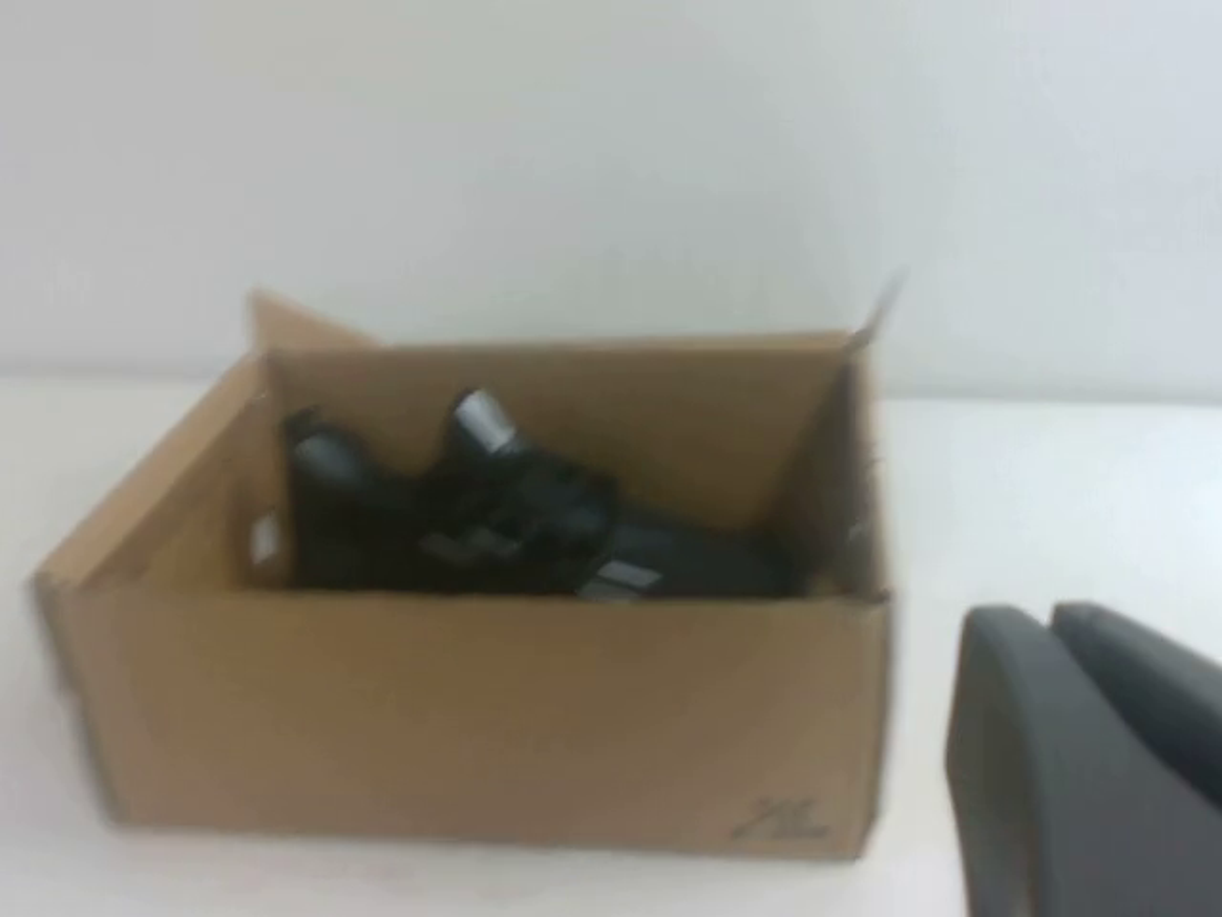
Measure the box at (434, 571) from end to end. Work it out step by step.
True size: about 31.7 cm
Opposite edges: (53, 552), (888, 594)
Size in the image = sqrt((888 - 53)^2 + (594 - 552)^2) = 836 px
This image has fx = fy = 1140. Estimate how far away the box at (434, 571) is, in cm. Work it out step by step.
Depth = focal length * true size / size in the image = 1140 * 31.7 / 836 = 43.2 cm
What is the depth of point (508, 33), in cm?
71.6
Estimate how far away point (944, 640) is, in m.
0.564
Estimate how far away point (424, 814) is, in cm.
46.0
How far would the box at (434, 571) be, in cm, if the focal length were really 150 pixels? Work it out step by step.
Depth = focal length * true size / size in the image = 150 * 31.7 / 836 = 5.7 cm
